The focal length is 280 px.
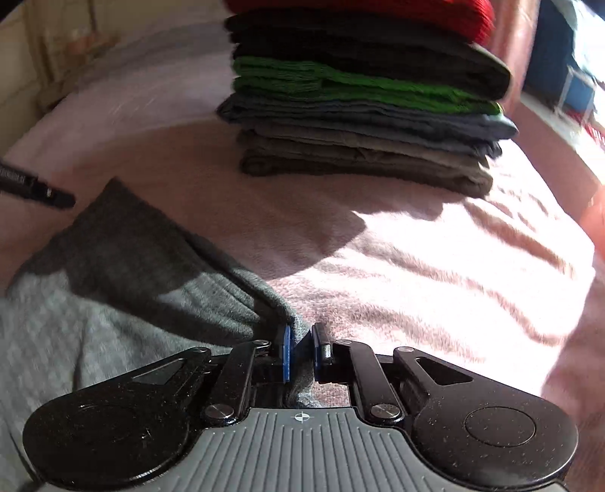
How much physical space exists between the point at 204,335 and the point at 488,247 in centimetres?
24.9

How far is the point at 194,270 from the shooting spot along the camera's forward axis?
0.207m

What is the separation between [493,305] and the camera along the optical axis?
7.20 inches

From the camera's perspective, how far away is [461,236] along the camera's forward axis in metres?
0.231

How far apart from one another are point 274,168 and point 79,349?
25.5 cm

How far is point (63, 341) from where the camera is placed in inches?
6.22

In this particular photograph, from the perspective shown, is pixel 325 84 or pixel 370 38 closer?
pixel 370 38

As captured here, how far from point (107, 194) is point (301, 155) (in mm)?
229

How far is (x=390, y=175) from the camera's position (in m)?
0.261

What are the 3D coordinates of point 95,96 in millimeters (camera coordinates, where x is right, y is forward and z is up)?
(-595, 546, 491)

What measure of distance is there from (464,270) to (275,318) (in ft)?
0.517

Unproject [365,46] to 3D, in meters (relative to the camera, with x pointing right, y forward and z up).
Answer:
(0.055, 0.185, 0.188)

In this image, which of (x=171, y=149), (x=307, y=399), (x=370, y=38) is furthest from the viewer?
(x=171, y=149)

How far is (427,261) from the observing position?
0.213 metres

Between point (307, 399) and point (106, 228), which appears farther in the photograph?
point (106, 228)

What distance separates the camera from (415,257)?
0.215 m

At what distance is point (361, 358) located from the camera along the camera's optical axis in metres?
0.087

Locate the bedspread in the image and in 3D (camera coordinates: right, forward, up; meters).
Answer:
[454,265], at (0.126, 0.210, 0.000)
